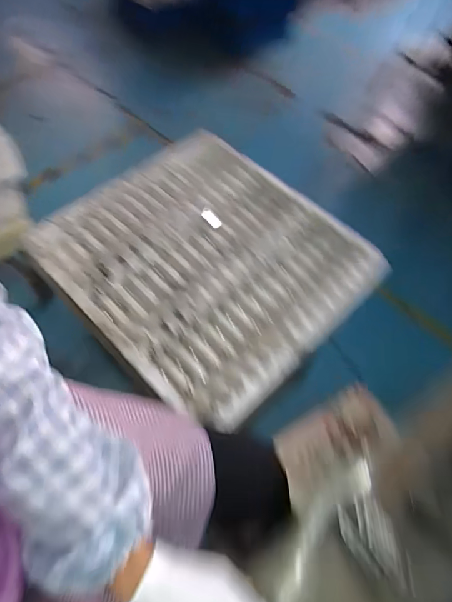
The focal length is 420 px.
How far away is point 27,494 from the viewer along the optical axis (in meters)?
0.315

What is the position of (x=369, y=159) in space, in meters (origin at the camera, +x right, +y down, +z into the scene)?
(0.861, -0.858, 2.524)

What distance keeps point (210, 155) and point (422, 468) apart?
2.764ft

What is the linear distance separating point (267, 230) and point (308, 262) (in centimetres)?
11.7

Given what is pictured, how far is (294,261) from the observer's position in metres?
0.951

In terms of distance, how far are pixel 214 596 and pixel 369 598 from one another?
0.624 feet

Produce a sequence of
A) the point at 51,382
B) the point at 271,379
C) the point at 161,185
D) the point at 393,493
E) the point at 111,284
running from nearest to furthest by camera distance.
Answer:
the point at 51,382 → the point at 393,493 → the point at 271,379 → the point at 111,284 → the point at 161,185

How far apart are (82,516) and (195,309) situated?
51.3 cm

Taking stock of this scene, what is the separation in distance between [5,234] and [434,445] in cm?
82.7

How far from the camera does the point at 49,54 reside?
2.346 metres

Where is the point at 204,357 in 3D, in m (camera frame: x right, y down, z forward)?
(-0.041, 0.103, 0.784)

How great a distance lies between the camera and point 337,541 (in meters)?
0.457

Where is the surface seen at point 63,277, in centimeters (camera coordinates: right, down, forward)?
(-31.8, -4.6, 81.0)

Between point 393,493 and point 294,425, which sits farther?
point 294,425

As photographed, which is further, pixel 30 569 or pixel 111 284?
pixel 111 284

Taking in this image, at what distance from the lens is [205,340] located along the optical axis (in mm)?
793

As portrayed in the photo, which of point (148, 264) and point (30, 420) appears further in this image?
point (148, 264)

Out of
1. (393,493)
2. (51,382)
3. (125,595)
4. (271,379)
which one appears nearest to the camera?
(125,595)

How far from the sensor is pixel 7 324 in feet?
1.131

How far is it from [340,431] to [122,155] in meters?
1.621

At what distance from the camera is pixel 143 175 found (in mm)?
1005

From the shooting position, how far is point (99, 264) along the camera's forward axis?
32.29 inches

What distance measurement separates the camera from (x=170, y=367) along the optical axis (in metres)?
0.756
